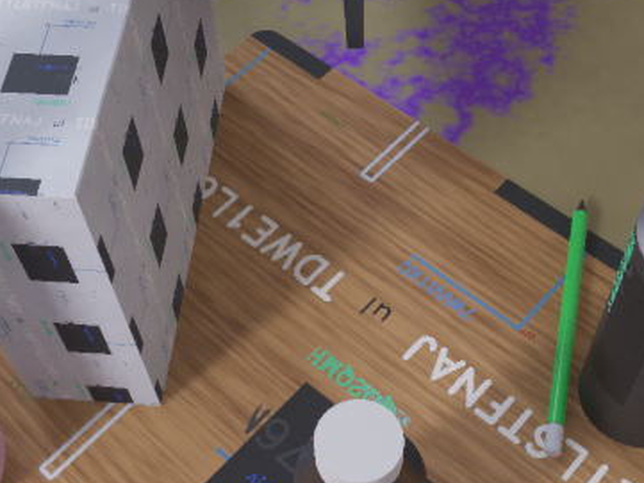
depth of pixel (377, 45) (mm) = 602
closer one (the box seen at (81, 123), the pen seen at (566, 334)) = box
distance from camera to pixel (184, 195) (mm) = 501
